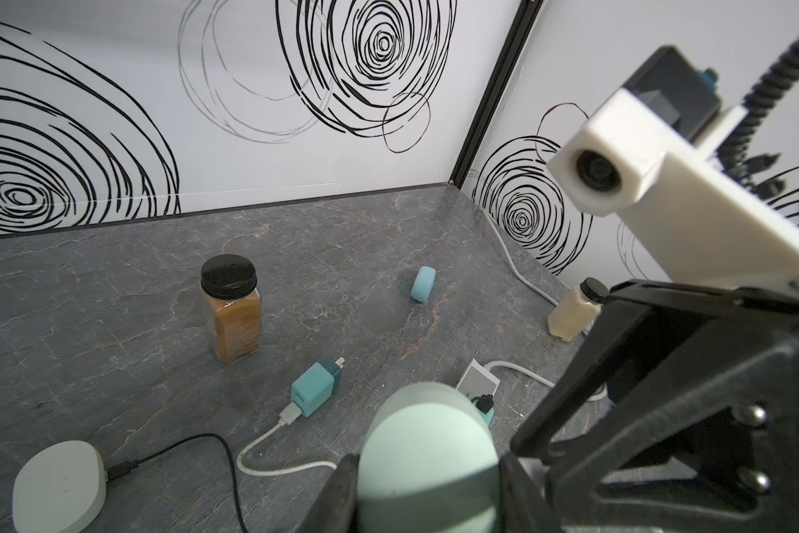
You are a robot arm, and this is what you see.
Can you estimate how long the jar near <231, 299> is in m? A rough figure will do. -> 0.11 m
